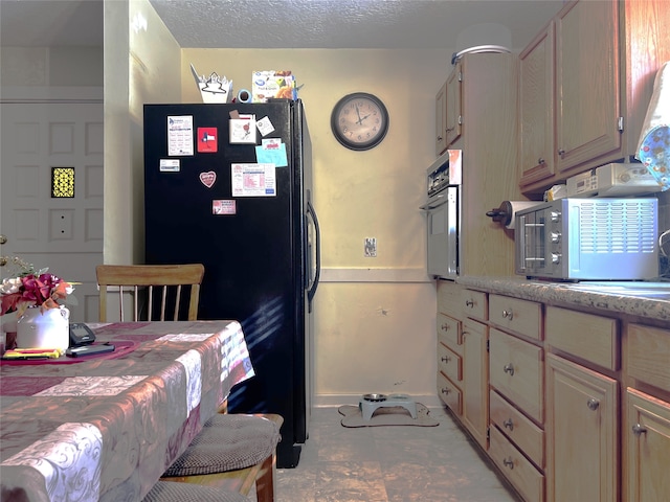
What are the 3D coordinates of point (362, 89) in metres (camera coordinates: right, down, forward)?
(0.19, -1.12, 3.30)

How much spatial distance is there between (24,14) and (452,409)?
3.51m

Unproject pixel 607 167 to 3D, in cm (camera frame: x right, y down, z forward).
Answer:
(98, -30, 172)

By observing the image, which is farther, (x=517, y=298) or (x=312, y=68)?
(x=312, y=68)

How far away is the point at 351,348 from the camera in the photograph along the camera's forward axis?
10.7 feet

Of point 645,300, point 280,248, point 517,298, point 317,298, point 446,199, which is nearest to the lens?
point 645,300

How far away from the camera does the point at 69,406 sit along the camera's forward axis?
25.2 inches

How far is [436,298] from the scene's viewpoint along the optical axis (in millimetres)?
3275

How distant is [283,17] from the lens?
9.39 ft

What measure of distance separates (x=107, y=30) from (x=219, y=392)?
2150 millimetres

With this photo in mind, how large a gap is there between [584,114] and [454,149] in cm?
97

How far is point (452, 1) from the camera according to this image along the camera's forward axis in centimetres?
268

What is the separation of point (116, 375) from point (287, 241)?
148cm

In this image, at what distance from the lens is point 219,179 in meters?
2.28

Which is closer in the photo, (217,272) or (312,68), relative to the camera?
(217,272)

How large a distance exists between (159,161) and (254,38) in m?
1.34

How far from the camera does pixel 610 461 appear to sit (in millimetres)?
1191

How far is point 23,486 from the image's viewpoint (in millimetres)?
425

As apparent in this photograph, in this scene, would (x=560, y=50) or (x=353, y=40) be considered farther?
(x=353, y=40)

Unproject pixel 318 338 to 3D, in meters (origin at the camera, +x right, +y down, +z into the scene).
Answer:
(-0.11, 0.60, 3.25)

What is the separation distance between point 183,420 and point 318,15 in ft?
8.58

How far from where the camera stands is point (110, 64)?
2.44 metres

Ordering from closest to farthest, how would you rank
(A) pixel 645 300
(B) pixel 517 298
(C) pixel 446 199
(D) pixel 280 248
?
1. (A) pixel 645 300
2. (B) pixel 517 298
3. (D) pixel 280 248
4. (C) pixel 446 199
